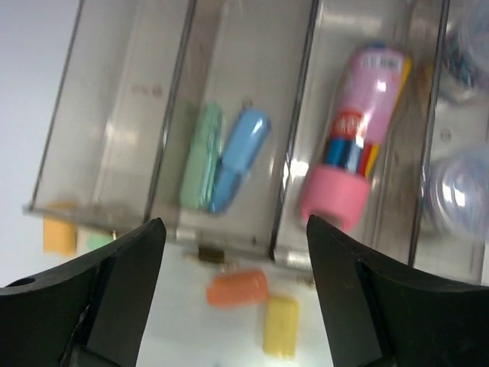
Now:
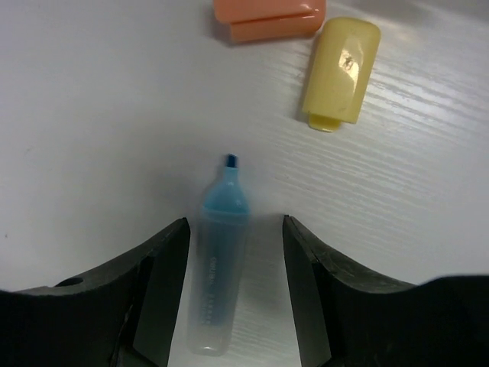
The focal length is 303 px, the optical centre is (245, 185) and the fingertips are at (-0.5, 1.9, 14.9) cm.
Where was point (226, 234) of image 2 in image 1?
out of view
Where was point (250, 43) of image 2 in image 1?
[227, 306]
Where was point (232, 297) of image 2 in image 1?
out of view
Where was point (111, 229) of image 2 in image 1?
out of view
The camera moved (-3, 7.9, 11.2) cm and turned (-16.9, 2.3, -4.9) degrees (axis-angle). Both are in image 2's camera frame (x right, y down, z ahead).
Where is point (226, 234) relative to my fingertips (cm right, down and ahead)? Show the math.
In image 1: out of view, so can't triangulate
Depth ~ 14.7 cm
Right of the camera = (x - centre x) * depth / focal length = (226 - 245) * 14.7 / 303 = -0.9 cm
Down from the camera = (y - centre y) * depth / focal length = (234 - 185) * 14.7 / 303 = 2.4 cm
Offset = (right, down, depth) - fingertips = (-0.9, 2.4, 14.7) - (-0.5, 1.9, 14.9) = (-0.4, 0.5, -0.2) cm
Between the fingers? yes
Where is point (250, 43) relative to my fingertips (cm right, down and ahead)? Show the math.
In image 1: (227, 306)
Lens distortion: small
Without the rotation = (227, 306) rotated by (16.9, -2.3, 4.9) degrees = (210, 209)
Parallax in y = 209 - 43 = 166 px
Pixels from centre = 209 - 185 = 24 px
Depth = (focal length * move down - pixels from centre * move ahead) / parallax = (303 * 7.9 - 24 * 11.2) / 166 = (2393.7 - 268.8) / 166 = 2124.9 / 166 = 12.8 cm
Right of the camera = (x - centre x) * depth / focal length = (250 - 245) * 12.8 / 303 = 0.2 cm
Down from the camera = (y - centre y) * depth / focal length = (43 - 185) * 12.8 / 303 = -6.0 cm
Offset = (right, down, depth) - fingertips = (0.2, -6.0, 12.8) - (-0.5, 1.9, 14.9) = (0.7, -7.9, -2.1) cm
Between the fingers? no
